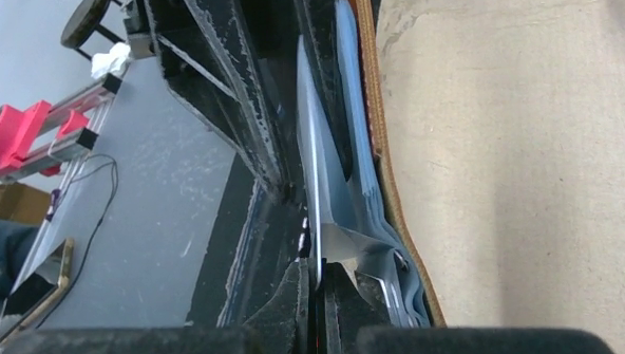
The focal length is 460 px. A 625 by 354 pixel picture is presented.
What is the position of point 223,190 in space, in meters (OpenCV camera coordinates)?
(-0.083, 0.013, 0.430)

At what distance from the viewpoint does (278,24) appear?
17.4 cm

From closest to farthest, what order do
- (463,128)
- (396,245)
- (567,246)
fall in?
1. (396,245)
2. (567,246)
3. (463,128)

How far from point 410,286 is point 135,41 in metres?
0.142

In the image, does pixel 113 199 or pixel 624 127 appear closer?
pixel 624 127

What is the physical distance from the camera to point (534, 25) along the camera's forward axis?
0.285m

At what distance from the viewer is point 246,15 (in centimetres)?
17.7

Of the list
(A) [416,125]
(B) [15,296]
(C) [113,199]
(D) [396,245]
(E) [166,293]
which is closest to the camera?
(D) [396,245]

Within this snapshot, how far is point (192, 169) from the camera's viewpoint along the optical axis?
0.486m

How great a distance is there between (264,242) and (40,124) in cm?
77.5

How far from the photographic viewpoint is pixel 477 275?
0.242m

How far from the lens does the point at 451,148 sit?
288 millimetres

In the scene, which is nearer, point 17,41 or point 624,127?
point 624,127

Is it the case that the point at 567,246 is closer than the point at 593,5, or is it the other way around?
the point at 567,246

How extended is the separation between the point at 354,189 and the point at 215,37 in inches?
2.44

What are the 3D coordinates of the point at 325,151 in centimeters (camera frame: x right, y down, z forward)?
(0.4, -0.7, 13.2)

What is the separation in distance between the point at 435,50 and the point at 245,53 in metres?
0.231

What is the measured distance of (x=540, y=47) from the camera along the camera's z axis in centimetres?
27.6

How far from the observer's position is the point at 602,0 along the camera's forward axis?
0.260 meters

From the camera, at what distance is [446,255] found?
0.850ft

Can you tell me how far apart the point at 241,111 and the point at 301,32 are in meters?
0.033

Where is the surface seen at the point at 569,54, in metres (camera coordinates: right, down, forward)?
(0.150, -0.071, 0.260)

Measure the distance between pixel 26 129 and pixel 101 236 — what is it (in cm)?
49.8
